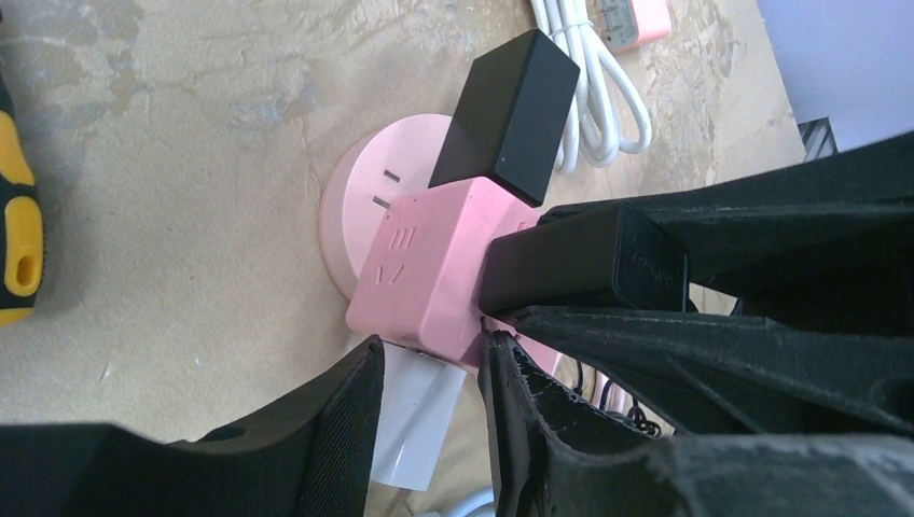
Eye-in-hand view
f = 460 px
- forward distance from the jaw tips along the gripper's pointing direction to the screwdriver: 0.7 inches.
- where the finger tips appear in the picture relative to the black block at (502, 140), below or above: Below.
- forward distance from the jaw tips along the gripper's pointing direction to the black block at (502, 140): 2.7 inches.
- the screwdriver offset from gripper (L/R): 4.7 inches to the left.
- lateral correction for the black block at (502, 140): 0.9 inches to the right.
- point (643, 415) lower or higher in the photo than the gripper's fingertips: Lower.
